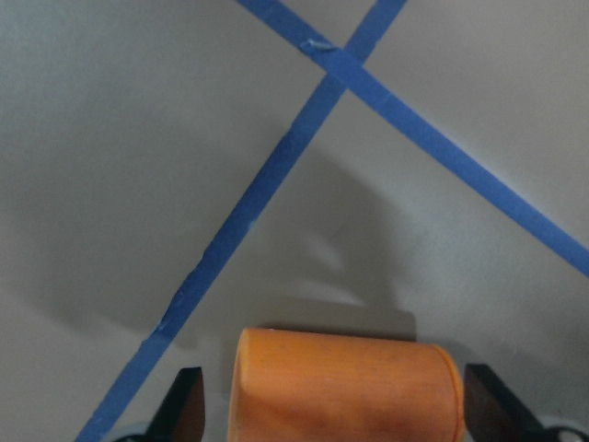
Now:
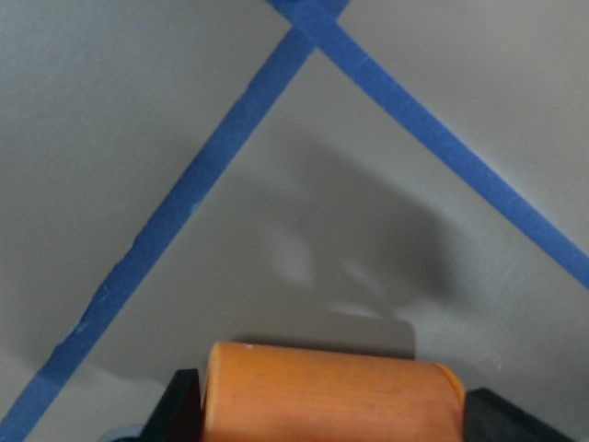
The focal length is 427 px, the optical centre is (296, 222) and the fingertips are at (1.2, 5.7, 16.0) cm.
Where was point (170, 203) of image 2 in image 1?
[232, 221]
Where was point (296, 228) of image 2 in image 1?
[335, 237]
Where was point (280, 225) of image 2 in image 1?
[321, 235]
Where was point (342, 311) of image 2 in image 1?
[365, 305]
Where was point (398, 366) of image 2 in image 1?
[397, 344]
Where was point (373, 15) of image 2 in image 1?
[393, 59]
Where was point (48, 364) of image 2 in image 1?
[137, 354]
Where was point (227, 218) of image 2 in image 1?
[278, 232]
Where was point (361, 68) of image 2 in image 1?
[385, 103]
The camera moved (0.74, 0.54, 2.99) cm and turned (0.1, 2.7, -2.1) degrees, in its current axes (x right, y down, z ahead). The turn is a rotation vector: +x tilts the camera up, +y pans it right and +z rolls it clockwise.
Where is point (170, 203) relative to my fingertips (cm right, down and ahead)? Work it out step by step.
Match in image 1: (232, 221)
Lens distortion: small
Corrected for the turn = (232, 221) rotated by (-0.1, -2.7, 2.1) degrees = (211, 219)
Shift in x = 211 − 170 = 41 px
Pixels from centre = 211 − 296 = -85 px
Depth = (focal length × move right − pixels from centre × move ahead) ÷ shift = (427 × 0.74 − (-85) × 2.99) ÷ 41 = (315.98 − (-254.15)) ÷ 41 = 570.13 ÷ 41 = 13.9 cm
Right of the camera = (x − centre x) × depth ÷ focal length = (170 − 296) × 13.9 ÷ 427 = -4.1 cm
Down from the camera = (y − centre y) × depth ÷ focal length = (203 − 222) × 13.9 ÷ 427 = -0.6 cm
From the fingertips = (right, down, depth) − fingertips = (-4.1, -0.6, 13.9) − (1.2, 5.7, 16.0) = (-5.3, -6.3, -2.1) cm
Between the fingers? no
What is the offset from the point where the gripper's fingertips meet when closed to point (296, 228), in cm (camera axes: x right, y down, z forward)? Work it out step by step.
Match in image 1: (335, 237)
Lens distortion: small
Corrected for the turn = (335, 237) rotated by (-0.1, -2.7, 2.1) degrees = (314, 239)
Shift in x = 314 − 296 = 18 px
Pixels from centre = 314 − 296 = 18 px
Depth = (focal length × move right − pixels from centre × move ahead) ÷ shift = (427 × 0.74 − 18 × 2.99) ÷ 18 = (315.98 − 53.82) ÷ 18 = 262.16 ÷ 18 = 14.6 cm
Right of the camera = (x − centre x) × depth ÷ focal length = (296 − 296) × 14.6 ÷ 427 = 0.0 cm
Down from the camera = (y − centre y) × depth ÷ focal length = (228 − 222) × 14.6 ÷ 427 = 0.2 cm
From the fingertips = (right, down, depth) − fingertips = (0.0, 0.2, 14.6) − (1.2, 5.7, 16.0) = (-1.2, -5.5, -1.4) cm
Between the fingers? no
